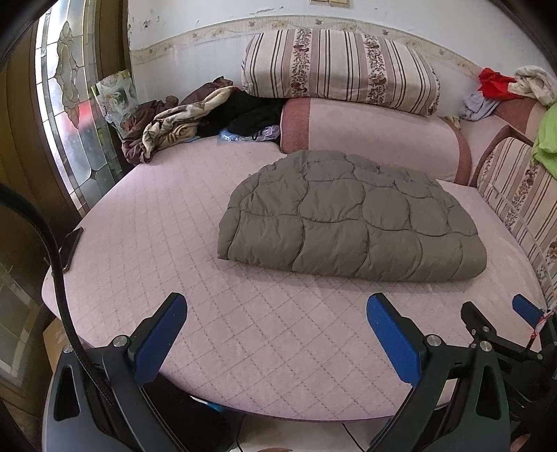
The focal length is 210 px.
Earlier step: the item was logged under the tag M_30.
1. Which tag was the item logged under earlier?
M_30
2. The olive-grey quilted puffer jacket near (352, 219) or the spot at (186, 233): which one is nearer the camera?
The olive-grey quilted puffer jacket near (352, 219)
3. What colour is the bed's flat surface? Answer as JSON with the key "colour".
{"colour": "pink"}
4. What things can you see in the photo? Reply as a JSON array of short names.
["bed", "quilted item", "striped cushion", "pile of clothes", "phone-like object", "gripper fingers", "black cable"]
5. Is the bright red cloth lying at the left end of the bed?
No, the bright red cloth is at the right side of the photo, on top of the other clothes.
